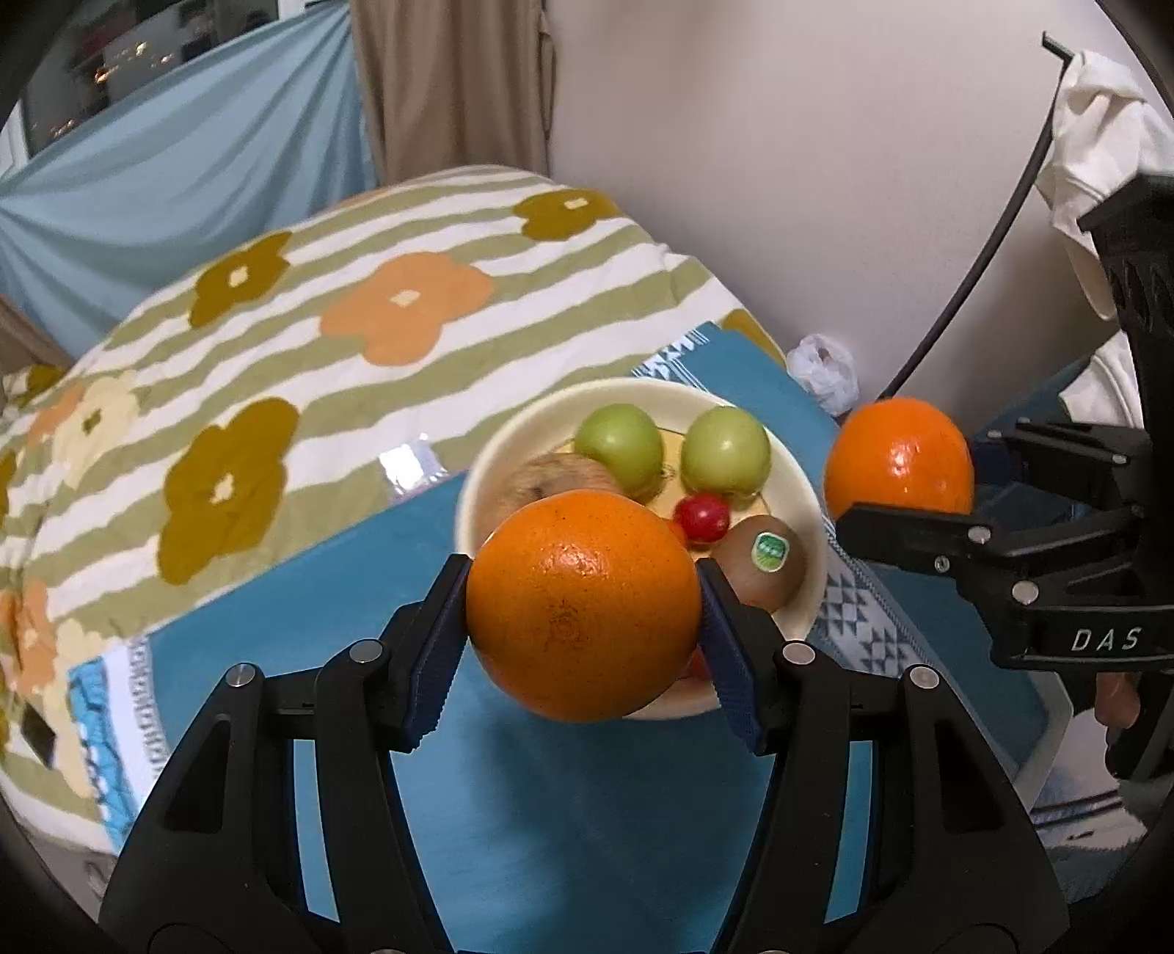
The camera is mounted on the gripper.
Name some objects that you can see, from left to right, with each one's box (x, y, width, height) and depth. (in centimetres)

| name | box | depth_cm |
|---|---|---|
| clear plastic bag | [379, 434, 71, 69] | 49.9 |
| cream bowl | [456, 378, 371, 342] | 27.3 |
| brown kiwi | [478, 453, 145, 89] | 20.3 |
| green apple | [574, 404, 90, 94] | 23.4 |
| small red fruit | [674, 493, 57, 51] | 22.9 |
| green apple | [681, 406, 90, 90] | 23.7 |
| brown kiwi | [711, 514, 97, 99] | 20.5 |
| clear plastic bag | [787, 334, 73, 83] | 74.5 |

